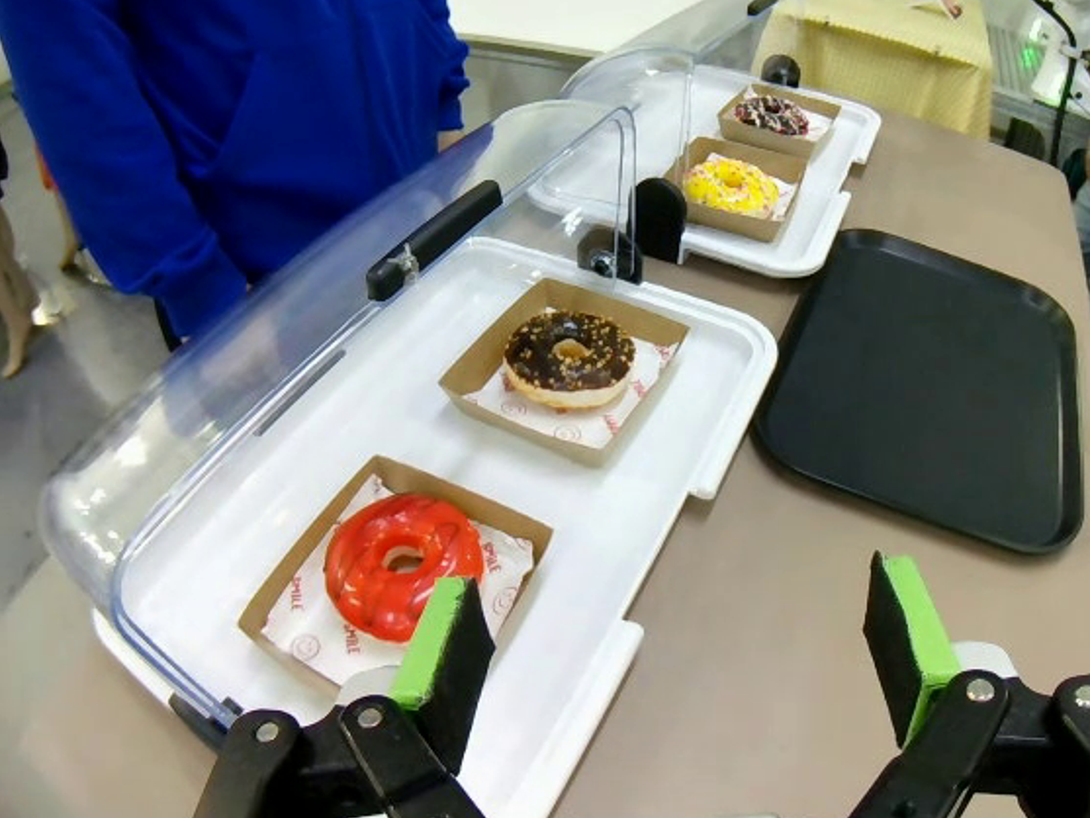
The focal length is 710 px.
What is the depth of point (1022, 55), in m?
1.552
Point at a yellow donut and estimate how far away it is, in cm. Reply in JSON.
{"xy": [736, 186], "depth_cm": 68.4}
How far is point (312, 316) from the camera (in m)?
0.298
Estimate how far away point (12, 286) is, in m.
1.541
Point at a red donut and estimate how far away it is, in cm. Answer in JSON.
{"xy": [376, 597], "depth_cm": 35.3}
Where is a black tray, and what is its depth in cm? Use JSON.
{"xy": [924, 396], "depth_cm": 53.0}
